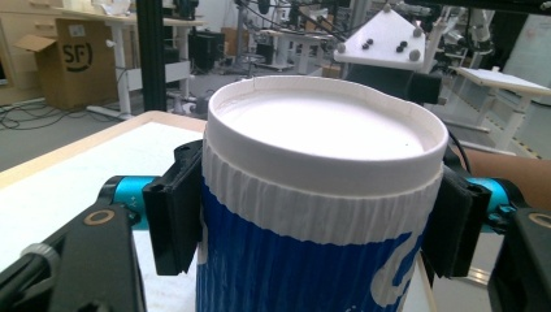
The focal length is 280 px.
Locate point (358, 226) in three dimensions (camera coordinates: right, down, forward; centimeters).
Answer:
(1.8, 1.6, 6.3)

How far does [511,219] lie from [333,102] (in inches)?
2.48

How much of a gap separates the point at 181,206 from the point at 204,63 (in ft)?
14.413

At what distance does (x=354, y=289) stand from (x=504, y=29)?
631.8cm

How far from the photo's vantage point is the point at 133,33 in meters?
2.127

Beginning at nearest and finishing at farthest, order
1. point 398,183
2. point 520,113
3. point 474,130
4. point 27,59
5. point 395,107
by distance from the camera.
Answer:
point 398,183, point 395,107, point 27,59, point 520,113, point 474,130

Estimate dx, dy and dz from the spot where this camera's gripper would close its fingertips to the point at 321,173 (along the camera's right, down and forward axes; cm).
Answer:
(0.0, -0.4, -5.5)

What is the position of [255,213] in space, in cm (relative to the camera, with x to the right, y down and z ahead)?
(-0.5, 1.4, 6.6)

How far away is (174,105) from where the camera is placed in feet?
7.918

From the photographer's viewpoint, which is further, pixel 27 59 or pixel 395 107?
pixel 27 59

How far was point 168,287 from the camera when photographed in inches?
10.06

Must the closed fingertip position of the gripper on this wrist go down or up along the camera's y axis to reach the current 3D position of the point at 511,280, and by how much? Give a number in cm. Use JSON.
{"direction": "down", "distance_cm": 2.1}

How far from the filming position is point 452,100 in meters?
3.799

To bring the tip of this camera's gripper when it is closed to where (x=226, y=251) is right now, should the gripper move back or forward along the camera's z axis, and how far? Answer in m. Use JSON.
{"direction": "back", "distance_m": 0.039}

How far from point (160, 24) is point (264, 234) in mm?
1385

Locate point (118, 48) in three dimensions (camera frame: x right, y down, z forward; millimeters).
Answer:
(-1086, -740, 1939)

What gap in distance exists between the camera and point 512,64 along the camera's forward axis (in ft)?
15.313

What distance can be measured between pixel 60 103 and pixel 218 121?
8.929ft

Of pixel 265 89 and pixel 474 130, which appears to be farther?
pixel 474 130

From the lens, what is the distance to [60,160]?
1.379ft

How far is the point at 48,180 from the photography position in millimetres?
373

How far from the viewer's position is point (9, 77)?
2132 mm

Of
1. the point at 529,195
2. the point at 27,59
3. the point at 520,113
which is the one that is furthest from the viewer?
the point at 520,113

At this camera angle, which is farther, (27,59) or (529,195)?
(27,59)

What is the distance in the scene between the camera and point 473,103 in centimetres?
359.5

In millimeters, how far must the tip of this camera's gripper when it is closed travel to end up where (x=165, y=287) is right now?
212

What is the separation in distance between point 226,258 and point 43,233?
32.1 cm
